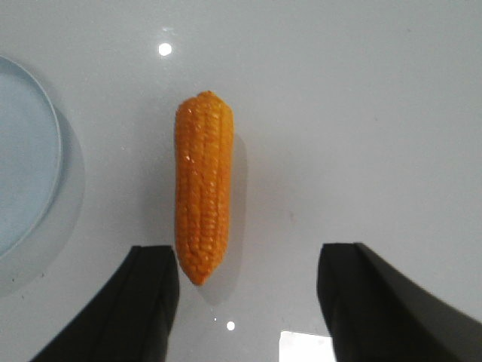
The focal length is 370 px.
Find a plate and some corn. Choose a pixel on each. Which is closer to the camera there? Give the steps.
Plate: pixel (31, 143), depth ≈ 31.0 cm
Corn: pixel (205, 126), depth ≈ 26.3 cm
Depths: 26.3 < 31.0
Closer to the camera: corn
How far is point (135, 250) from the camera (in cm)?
10.6
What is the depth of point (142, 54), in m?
0.32
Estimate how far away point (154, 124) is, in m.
0.31
